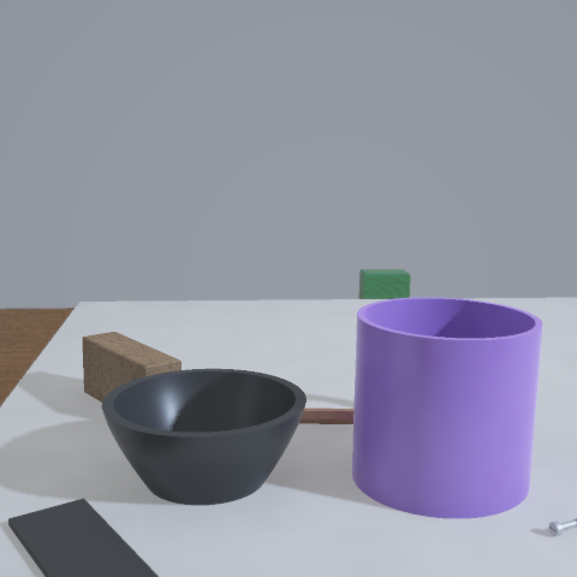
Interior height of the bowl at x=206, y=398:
0.032 m
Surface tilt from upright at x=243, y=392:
21 degrees
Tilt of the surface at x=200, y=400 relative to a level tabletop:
66 degrees
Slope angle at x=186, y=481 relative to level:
62 degrees
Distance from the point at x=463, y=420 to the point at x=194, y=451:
0.110 m
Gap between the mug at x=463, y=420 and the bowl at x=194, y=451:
0.022 m
